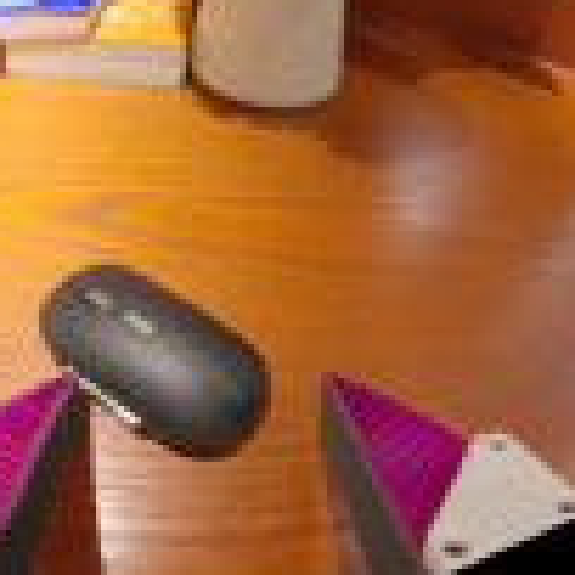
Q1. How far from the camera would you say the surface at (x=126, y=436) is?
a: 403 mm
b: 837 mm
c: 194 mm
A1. c

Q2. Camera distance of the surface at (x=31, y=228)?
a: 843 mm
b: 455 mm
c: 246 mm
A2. c

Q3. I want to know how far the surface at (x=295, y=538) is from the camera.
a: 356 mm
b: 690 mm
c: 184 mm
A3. c

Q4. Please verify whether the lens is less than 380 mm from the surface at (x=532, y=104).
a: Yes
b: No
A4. b

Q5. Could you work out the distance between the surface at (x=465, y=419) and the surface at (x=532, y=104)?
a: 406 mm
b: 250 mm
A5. a

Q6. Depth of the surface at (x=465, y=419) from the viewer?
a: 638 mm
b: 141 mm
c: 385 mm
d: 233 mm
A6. d

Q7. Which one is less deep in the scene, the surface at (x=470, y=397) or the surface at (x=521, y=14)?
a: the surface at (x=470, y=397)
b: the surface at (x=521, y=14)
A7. a

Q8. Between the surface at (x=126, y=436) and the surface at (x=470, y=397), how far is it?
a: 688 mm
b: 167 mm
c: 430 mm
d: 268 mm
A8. b

